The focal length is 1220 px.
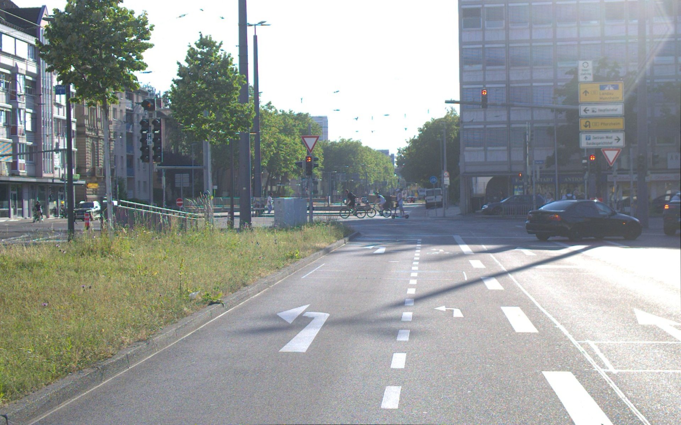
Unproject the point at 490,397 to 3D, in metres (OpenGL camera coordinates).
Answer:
(1.15, -1.43, -9.23)

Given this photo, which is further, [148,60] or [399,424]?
[148,60]

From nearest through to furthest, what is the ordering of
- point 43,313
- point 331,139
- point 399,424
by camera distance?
point 399,424
point 43,313
point 331,139

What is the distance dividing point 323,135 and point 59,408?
43128mm

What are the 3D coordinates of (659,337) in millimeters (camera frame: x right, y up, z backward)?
(3487, -1397, -13185)

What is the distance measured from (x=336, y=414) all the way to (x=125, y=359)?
2481 mm

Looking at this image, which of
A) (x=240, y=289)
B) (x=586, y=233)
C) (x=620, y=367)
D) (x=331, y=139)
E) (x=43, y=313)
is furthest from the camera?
(x=331, y=139)

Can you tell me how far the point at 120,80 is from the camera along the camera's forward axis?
21.0 m

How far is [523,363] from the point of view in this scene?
435 inches

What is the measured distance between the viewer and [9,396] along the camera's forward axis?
792 centimetres

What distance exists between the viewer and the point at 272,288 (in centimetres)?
1867

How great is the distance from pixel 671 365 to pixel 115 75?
1260 centimetres

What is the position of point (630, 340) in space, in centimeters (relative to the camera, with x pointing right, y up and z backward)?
(310, -139, -1286)

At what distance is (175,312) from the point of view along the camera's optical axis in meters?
13.2

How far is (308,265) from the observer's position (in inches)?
942

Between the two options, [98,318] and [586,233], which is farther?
[586,233]

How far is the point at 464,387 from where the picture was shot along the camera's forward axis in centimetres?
969

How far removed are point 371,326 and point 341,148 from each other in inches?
1462

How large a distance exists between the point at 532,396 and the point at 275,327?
5.01 m

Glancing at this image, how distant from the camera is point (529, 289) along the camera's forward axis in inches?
771

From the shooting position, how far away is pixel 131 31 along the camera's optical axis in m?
21.3

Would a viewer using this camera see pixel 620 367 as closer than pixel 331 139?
Yes

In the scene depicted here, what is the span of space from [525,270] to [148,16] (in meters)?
9.11
